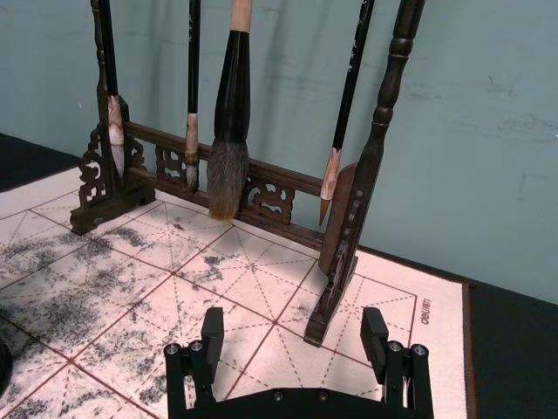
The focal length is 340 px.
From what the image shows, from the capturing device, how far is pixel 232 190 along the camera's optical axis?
0.874 feet

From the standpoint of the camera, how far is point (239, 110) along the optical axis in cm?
24.2

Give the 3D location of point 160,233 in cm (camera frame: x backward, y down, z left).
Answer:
(-35.7, 2.5, 12.1)

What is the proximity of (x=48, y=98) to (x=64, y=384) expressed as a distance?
441 mm

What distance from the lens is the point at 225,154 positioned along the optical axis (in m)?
0.254

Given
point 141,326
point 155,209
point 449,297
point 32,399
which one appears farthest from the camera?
point 155,209

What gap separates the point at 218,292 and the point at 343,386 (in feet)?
0.401

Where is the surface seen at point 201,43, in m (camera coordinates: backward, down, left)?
(-0.379, -0.185, 0.083)

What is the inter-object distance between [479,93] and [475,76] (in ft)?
0.052

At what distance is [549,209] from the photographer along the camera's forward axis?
0.316 meters

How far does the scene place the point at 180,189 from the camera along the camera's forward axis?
0.320 meters

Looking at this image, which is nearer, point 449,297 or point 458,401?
point 458,401

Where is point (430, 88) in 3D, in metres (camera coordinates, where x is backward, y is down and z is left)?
(-0.314, -0.111, -0.141)

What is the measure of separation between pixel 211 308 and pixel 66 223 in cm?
27.3

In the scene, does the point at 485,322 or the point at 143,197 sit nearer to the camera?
the point at 485,322

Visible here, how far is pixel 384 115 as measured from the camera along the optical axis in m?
0.217

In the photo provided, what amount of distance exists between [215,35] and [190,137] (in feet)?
0.519

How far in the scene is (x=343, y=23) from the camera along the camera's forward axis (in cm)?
32.1

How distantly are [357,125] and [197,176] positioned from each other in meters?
0.169

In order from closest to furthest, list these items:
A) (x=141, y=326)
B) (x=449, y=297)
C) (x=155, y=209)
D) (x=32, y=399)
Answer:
(x=32, y=399), (x=141, y=326), (x=449, y=297), (x=155, y=209)

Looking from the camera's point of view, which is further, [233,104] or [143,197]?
[143,197]

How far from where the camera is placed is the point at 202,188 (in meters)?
0.348

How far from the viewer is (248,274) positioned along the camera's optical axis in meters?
0.316
